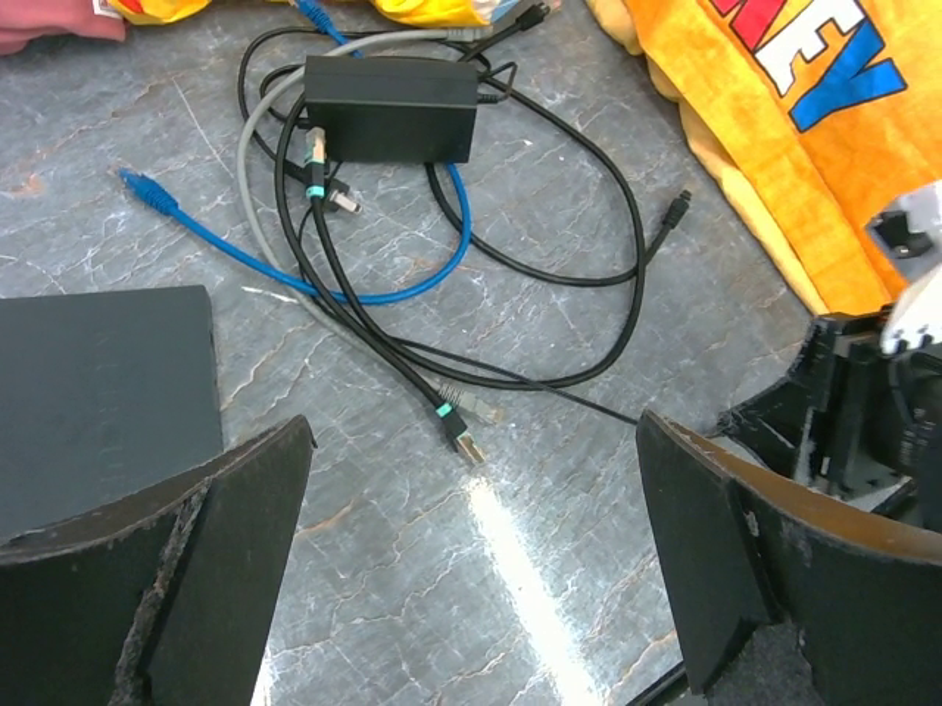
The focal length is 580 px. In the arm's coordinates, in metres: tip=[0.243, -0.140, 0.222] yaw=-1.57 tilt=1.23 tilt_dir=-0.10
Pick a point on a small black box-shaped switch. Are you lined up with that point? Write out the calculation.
Small black box-shaped switch: at (390, 108)
Going straight down, the gripper lands at: (387, 501)
Offset right in the picture ≈ -0.016 m
Offset up in the picture ≈ 0.226 m
Picture right, in the arm's axes = (cos(yaw), sin(yaw)) = (cos(-1.57), sin(-1.57)) = (0.001, -1.000)
Picture up, in the arm's axes = (-sin(yaw), cos(yaw)) = (1.000, 0.001)
Move = offset right × picture right + offset up × picture up = -0.016 × (0.001, -1.000) + 0.226 × (1.000, 0.001) = (0.226, 0.016) m
Target = tip + move = (0.243, -0.140) + (0.226, 0.016) = (0.469, -0.124) m
Distance to move = √(0.226² + 0.016²) = 0.227 m
Lined up (within 0.02 m)? 0.227 ≥ 0.02, so no
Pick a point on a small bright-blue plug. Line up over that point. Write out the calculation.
Small bright-blue plug: at (139, 183)
Going straight down, the gripper lands at: (387, 501)
Offset right in the picture ≈ -0.157 m
Offset up in the picture ≈ 0.178 m
Picture right, in the arm's axes = (cos(yaw), sin(yaw)) = (cos(-1.57), sin(-1.57)) = (0.001, -1.000)
Picture up, in the arm's axes = (-sin(yaw), cos(yaw)) = (1.000, 0.001)
Move = offset right × picture right + offset up × picture up = -0.157 × (0.001, -1.000) + 0.178 × (1.000, 0.001) = (0.178, 0.157) m
Target = tip + move = (0.243, -0.140) + (0.178, 0.157) = (0.421, 0.017) m
Distance to move = √(0.178² + 0.157²) = 0.237 m
Lined up already (within 0.02 m)? 0.237 ≥ 0.02, so no
